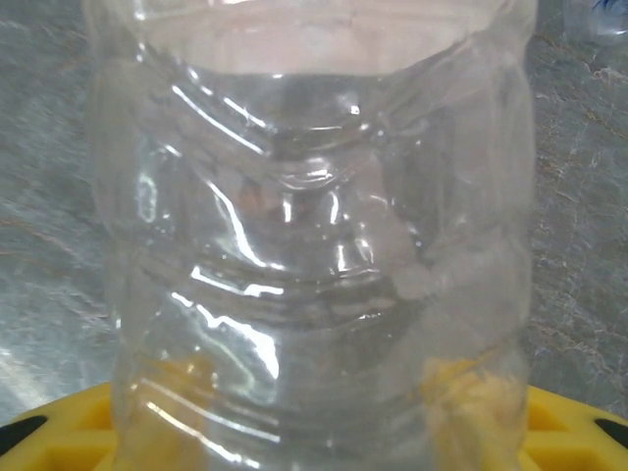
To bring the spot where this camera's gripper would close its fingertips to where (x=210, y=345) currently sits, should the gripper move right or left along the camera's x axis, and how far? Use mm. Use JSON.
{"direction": "left", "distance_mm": 48}

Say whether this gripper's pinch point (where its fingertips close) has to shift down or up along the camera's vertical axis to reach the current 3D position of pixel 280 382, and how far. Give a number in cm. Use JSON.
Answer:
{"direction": "down", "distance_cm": 2.9}

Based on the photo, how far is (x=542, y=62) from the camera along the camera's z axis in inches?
8.32

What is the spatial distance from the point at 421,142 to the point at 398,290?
75 mm

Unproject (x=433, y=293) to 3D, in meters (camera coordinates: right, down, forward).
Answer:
(0.053, 0.028, 0.177)

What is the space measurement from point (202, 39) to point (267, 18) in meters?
0.037

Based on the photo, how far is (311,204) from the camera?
7.29 inches

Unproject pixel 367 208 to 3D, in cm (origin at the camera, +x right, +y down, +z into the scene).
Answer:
(2.4, -1.2, 18.6)

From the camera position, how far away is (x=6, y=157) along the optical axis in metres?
0.189

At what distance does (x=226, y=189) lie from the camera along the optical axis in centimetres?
18.6

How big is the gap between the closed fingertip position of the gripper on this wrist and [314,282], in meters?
0.085

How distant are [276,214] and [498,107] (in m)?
0.131

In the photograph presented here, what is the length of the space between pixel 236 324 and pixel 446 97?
155 mm

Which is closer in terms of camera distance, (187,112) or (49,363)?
(49,363)

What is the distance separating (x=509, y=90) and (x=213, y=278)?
18.3 cm

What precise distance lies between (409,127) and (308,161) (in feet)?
0.180

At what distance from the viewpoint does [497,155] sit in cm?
19.5

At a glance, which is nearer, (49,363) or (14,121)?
(49,363)

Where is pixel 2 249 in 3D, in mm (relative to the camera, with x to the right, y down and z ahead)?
(-149, 8, 180)

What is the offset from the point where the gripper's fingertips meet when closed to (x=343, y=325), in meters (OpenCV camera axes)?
(0.011, 0.007, 0.081)

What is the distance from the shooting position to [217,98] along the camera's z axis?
0.198 m

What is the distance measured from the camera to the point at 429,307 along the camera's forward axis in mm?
175

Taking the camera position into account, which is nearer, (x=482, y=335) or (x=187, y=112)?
(x=482, y=335)

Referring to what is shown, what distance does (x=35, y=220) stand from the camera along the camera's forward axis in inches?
7.21

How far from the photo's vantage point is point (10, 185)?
0.186 m
